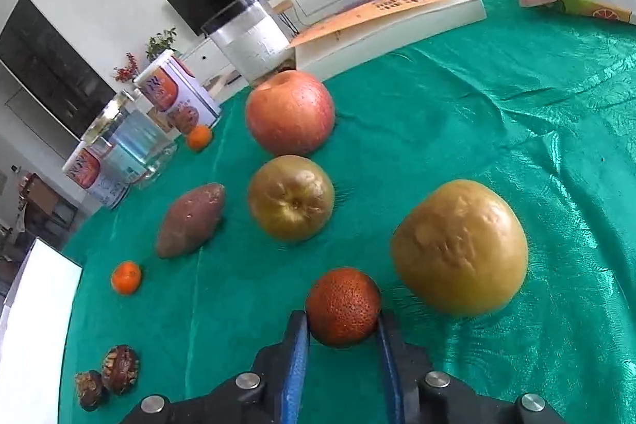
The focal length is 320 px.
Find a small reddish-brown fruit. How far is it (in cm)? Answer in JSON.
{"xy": [342, 306], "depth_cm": 11.2}
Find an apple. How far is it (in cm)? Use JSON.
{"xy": [288, 113], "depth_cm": 19.9}
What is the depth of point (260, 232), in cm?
21.0
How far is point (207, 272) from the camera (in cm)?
21.6
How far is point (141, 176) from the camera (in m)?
0.372
